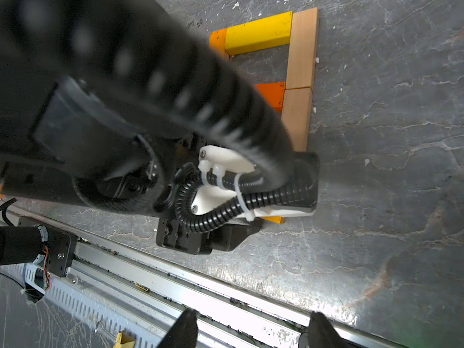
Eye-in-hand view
how much to move the arm left or right and up or down so it lines up with the yellow block at pixel column 263, row 33
0.8 cm right, 12.4 cm up
Along the approach direction, how far must the gripper still advance to reach the yellow block at pixel column 263, row 33?
27.4 cm
